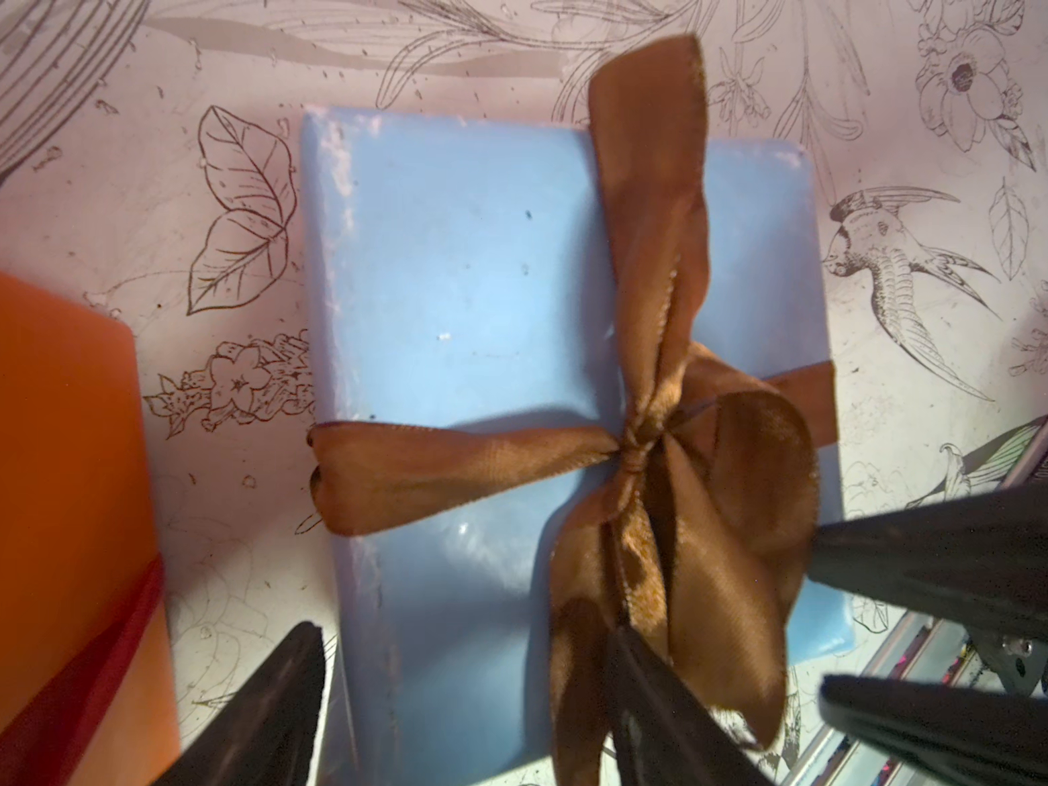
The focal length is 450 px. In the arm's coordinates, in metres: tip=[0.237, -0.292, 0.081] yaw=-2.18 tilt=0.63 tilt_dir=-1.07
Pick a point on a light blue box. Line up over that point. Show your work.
Light blue box: pixel (471, 278)
Spot straight below the gripper: (469, 650)
Error right in the picture ~ -0.002 m
Error up in the picture ~ 0.072 m
Picture right, in the arm's axes = (cos(yaw), sin(yaw)) = (cos(-2.18), sin(-2.18)) = (-0.572, -0.820)
Picture up, in the arm's axes = (-sin(yaw), cos(yaw)) = (0.820, -0.572)
Move = error right * picture right + error up * picture up = -0.002 * (-0.572, -0.820) + 0.072 * (0.820, -0.572) = (0.060, -0.040) m
Target = tip + move = (0.237, -0.292) + (0.060, -0.040) = (0.297, -0.332) m
Distance to move = sqrt(0.060**2 + (-0.040)**2) = 0.072 m
Lined up before the move (within 0.02 m)? 0.072 >= 0.02, so no
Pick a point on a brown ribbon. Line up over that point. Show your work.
Brown ribbon: pixel (654, 229)
Spot straight below the gripper: (469, 650)
Error right in the picture ~ 0.035 m
Error up in the picture ~ 0.081 m
Picture right, in the arm's axes = (cos(yaw), sin(yaw)) = (cos(-2.18), sin(-2.18)) = (-0.572, -0.820)
Picture up, in the arm's axes = (-sin(yaw), cos(yaw)) = (0.820, -0.572)
Move = error right * picture right + error up * picture up = 0.035 * (-0.572, -0.820) + 0.081 * (0.820, -0.572) = (0.046, -0.075) m
Target = tip + move = (0.237, -0.292) + (0.046, -0.075) = (0.283, -0.367) m
Distance to move = sqrt(0.046**2 + (-0.075)**2) = 0.088 m
Lined up before the move (within 0.02 m)? 0.088 >= 0.02, so no
